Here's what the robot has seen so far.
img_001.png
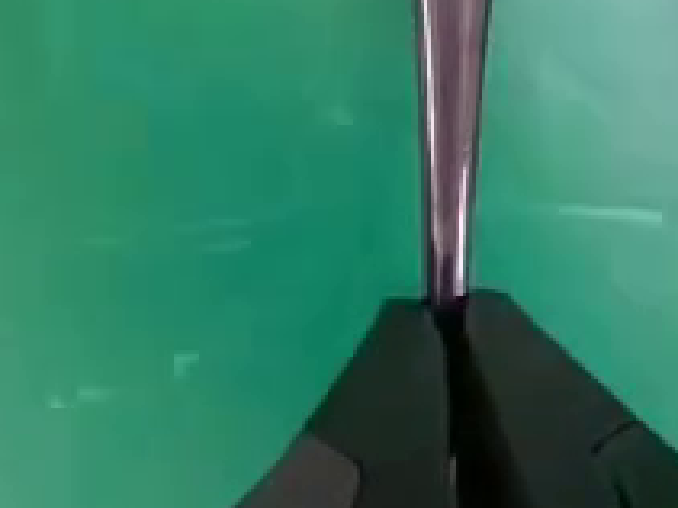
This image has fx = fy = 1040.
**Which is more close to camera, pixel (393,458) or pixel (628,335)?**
pixel (393,458)

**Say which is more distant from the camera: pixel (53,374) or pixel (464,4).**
pixel (53,374)

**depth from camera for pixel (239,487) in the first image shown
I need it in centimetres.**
14.1 centimetres

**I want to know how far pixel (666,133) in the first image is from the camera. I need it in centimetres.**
13.3 centimetres

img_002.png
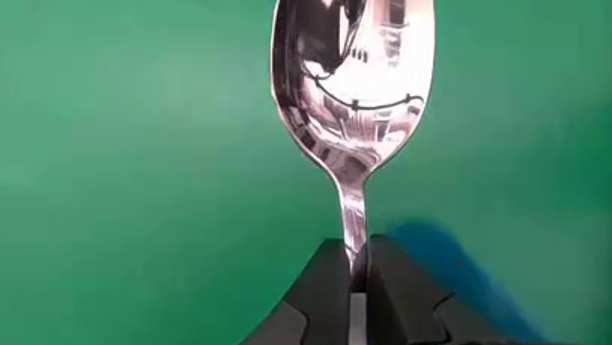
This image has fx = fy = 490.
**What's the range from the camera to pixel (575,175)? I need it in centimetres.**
26.5 centimetres

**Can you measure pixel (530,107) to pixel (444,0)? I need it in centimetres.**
7.5 centimetres

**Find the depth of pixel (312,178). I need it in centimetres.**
26.2 centimetres

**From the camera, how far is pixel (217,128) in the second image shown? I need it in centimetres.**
26.4 centimetres

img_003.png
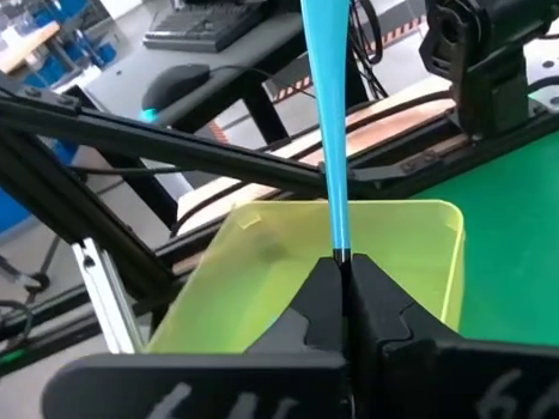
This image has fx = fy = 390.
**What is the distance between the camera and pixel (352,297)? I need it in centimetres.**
8.4 centimetres

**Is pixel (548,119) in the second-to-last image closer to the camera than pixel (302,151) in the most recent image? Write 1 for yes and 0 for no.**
1

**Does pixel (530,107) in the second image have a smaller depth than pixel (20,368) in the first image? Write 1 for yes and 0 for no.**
0

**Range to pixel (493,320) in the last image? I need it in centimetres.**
24.1 centimetres

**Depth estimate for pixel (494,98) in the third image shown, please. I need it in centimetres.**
30.3 centimetres

